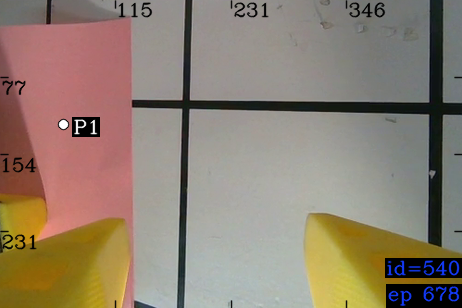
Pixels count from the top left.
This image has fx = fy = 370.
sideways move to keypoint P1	left: 85 mm
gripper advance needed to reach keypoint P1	114 mm
